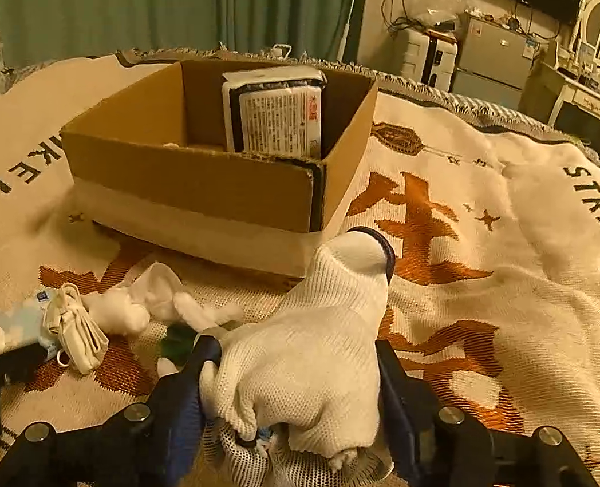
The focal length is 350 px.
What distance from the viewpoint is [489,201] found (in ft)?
1.17

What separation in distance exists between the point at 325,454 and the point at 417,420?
0.080 feet

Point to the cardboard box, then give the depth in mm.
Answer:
(203,181), 201 mm

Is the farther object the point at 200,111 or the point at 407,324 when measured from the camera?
the point at 200,111

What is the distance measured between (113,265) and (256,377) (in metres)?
0.23

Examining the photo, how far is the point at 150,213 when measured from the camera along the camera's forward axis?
0.23 meters

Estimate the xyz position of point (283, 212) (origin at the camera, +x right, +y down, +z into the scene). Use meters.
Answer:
(-0.010, -0.018, 0.204)

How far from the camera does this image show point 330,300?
0.12 meters

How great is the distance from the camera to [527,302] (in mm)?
205

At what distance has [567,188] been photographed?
1.071ft

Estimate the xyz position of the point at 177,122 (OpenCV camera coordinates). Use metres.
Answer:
(-0.139, -0.139, 0.371)

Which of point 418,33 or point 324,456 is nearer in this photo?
point 324,456

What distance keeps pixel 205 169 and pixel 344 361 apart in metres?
0.14

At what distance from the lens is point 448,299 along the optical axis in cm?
26.5

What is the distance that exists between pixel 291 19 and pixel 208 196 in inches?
83.42

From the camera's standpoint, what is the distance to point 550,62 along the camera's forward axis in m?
1.41

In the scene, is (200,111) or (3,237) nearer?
(3,237)

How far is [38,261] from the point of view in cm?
25.9
